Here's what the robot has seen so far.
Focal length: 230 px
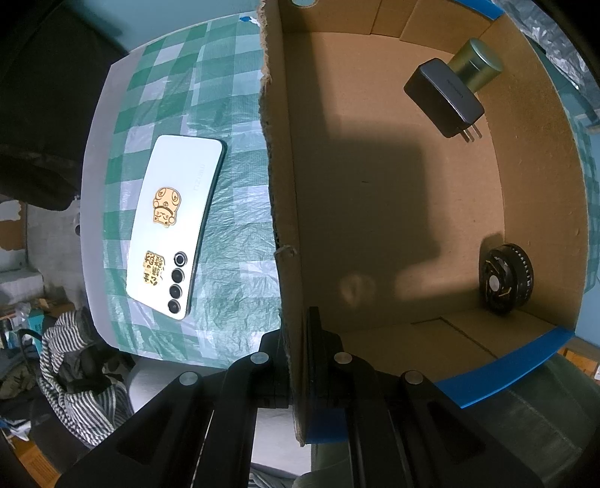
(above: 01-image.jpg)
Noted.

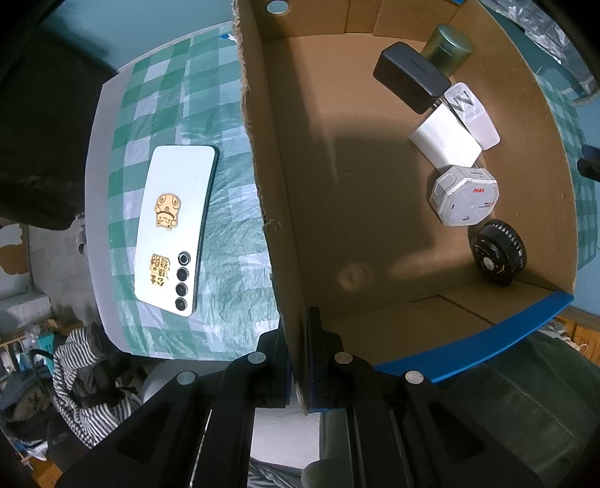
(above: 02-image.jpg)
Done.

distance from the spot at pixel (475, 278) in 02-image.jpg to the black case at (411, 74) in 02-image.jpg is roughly 208 mm
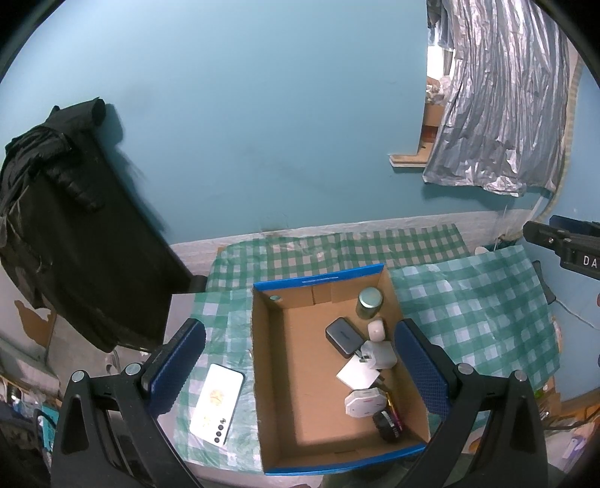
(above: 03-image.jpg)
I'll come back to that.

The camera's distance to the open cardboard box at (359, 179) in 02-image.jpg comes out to 186 mm.
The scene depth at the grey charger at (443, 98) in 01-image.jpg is 129 mm.
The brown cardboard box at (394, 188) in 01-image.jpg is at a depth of 172 mm.
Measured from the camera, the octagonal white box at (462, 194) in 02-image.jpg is 143 mm away.
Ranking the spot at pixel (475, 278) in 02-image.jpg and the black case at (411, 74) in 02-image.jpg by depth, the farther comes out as the spot at pixel (475, 278) in 02-image.jpg.
